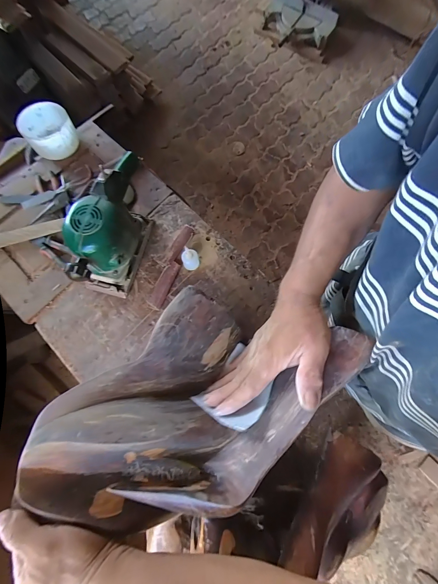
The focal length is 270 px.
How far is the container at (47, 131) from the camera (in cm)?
72.0
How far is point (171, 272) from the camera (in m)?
0.63
